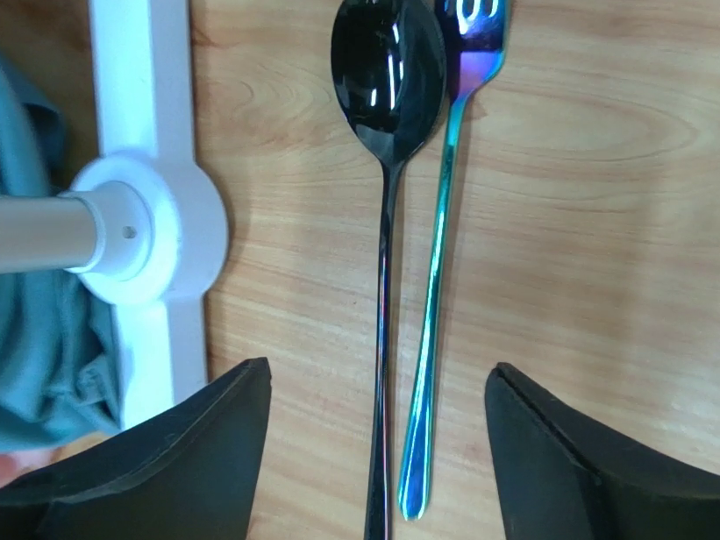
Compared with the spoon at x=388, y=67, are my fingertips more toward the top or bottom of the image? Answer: bottom
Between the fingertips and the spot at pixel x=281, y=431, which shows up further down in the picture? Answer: the spot at pixel x=281, y=431
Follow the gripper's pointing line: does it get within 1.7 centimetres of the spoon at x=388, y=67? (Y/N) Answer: N
